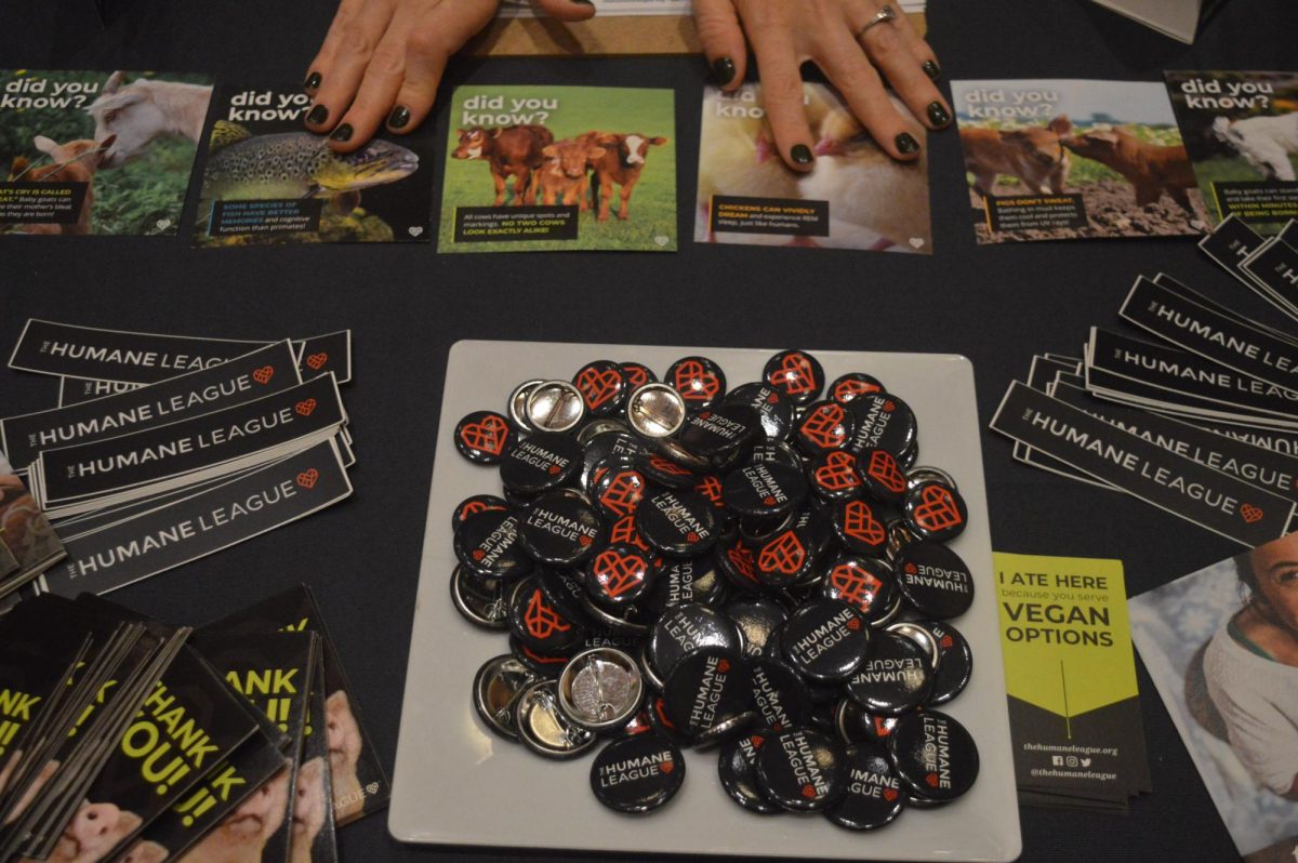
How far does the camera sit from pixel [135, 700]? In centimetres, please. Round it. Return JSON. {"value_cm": 46}
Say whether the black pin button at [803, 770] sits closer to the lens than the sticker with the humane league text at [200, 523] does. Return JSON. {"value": true}
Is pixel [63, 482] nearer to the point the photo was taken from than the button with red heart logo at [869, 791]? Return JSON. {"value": false}
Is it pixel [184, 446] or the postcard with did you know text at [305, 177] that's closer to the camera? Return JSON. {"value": "pixel [184, 446]"}
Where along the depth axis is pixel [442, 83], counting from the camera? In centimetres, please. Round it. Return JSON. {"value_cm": 65}
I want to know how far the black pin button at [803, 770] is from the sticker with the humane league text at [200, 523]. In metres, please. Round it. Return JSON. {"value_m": 0.25}
